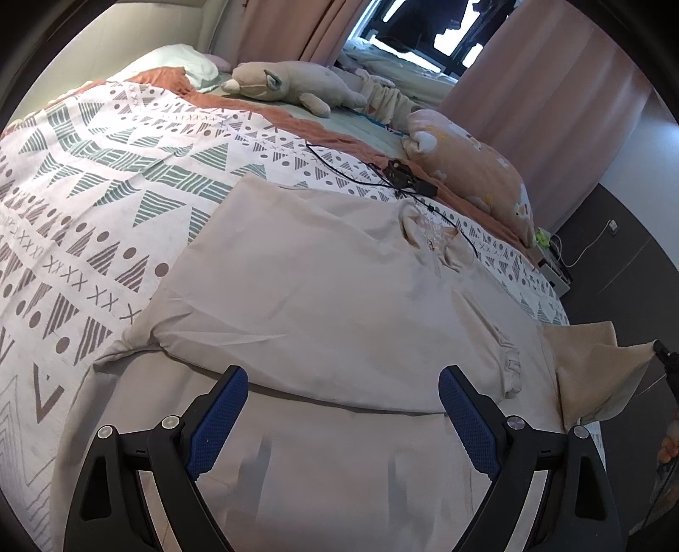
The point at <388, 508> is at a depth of 15 cm.
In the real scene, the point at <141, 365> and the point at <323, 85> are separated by 109 cm, point to point.
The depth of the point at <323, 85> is 78 cm.
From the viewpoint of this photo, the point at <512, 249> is 67 cm away.
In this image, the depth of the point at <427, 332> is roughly 30 cm.
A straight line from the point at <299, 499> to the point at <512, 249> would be 82 cm long.
